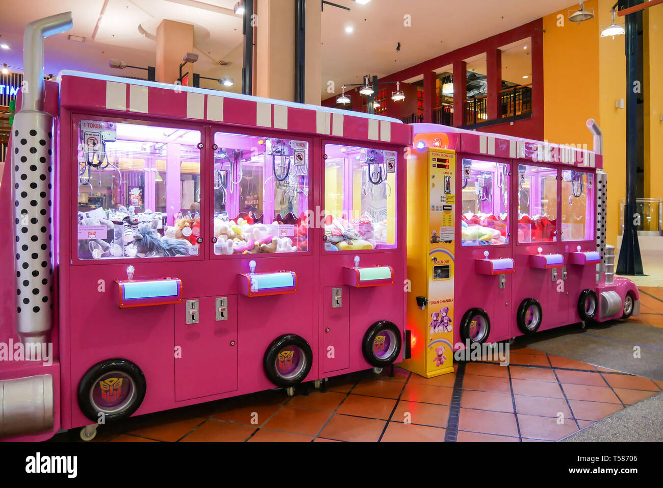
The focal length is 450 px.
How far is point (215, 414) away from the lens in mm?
3207

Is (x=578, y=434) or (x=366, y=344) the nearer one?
(x=578, y=434)

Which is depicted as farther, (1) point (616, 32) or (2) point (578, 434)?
(1) point (616, 32)

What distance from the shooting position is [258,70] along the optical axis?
4672 mm

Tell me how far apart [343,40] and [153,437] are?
10641 mm

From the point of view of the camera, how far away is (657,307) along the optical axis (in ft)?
22.9

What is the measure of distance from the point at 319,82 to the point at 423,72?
9868 millimetres

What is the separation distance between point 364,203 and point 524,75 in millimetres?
11714

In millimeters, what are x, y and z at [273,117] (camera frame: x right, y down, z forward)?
(-419, -916, 3248)

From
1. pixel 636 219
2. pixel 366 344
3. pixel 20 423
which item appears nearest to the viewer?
pixel 20 423

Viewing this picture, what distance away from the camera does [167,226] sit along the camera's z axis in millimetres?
3027

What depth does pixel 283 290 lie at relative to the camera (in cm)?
323

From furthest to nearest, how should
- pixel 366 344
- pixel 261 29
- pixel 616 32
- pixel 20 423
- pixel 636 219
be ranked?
pixel 636 219
pixel 616 32
pixel 261 29
pixel 366 344
pixel 20 423

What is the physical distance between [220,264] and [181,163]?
29.1 inches

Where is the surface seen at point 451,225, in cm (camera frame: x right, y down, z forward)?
(111, -17, 416)

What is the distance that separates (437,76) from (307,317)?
40.0ft

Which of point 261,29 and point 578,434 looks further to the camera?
point 261,29

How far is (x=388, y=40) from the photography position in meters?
11.4

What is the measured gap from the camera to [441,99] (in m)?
14.8

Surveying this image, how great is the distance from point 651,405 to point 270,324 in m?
2.95

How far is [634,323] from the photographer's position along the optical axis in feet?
20.0

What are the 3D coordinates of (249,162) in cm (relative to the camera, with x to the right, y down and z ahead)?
(-60, -60, 331)

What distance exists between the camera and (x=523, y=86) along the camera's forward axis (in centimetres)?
1388
